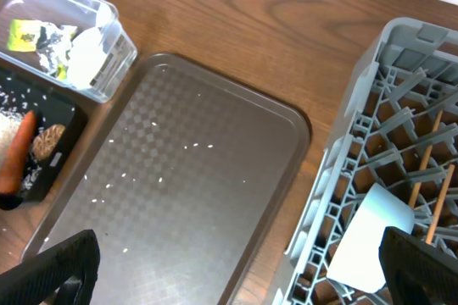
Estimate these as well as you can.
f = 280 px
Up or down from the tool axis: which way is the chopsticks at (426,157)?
down
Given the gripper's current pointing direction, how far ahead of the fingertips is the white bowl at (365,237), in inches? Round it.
5 in
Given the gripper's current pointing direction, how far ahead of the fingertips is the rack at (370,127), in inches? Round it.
12 in
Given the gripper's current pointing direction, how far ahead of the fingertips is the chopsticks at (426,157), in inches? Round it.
10 in
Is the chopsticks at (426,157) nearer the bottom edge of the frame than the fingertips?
no
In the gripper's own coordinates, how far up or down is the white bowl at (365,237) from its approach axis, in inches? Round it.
4 in down
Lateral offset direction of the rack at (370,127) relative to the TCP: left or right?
right
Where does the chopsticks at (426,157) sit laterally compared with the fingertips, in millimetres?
250 mm right
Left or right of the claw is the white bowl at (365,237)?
right
